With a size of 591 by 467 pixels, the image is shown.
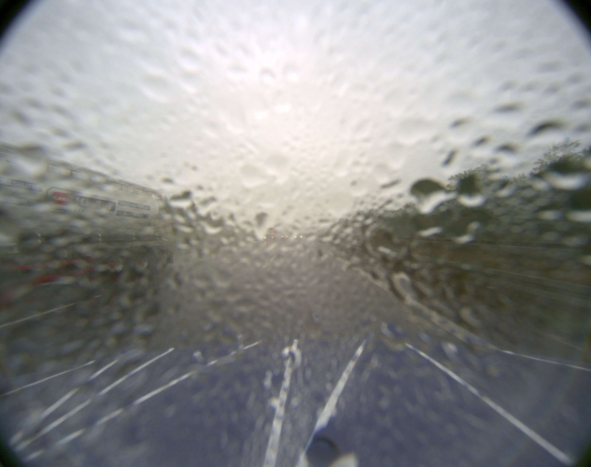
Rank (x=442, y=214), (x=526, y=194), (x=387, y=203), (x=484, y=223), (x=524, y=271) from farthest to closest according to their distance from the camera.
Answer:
(x=387, y=203), (x=442, y=214), (x=484, y=223), (x=526, y=194), (x=524, y=271)

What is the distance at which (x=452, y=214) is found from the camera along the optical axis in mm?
39917

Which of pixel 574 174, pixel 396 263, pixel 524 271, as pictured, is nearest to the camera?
pixel 524 271

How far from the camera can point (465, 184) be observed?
38265 mm

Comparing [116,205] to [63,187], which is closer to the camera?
[63,187]

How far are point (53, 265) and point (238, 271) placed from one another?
6142mm

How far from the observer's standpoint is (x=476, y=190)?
3466 centimetres

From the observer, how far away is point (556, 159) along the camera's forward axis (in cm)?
2459

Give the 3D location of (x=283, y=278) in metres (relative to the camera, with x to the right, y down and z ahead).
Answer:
(-0.47, 1.56, 7.61)

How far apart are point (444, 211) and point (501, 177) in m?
10.2

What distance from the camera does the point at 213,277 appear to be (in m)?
8.30

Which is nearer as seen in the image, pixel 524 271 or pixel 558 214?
pixel 524 271

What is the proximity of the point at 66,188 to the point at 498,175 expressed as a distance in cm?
5016

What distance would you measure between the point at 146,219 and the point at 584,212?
121ft

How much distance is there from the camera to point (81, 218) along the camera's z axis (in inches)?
245

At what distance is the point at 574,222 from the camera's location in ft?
70.3

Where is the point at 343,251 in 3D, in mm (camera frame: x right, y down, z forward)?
(3871, 1309, 17284)

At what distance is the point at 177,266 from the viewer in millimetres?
10749

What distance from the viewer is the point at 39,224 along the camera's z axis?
17.3ft

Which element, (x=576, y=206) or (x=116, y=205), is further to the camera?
(x=576, y=206)

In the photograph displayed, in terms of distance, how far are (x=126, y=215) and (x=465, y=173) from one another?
50.5m

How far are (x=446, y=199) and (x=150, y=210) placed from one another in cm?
4916

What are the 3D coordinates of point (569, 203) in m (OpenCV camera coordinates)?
(32.19, -3.75, 24.46)
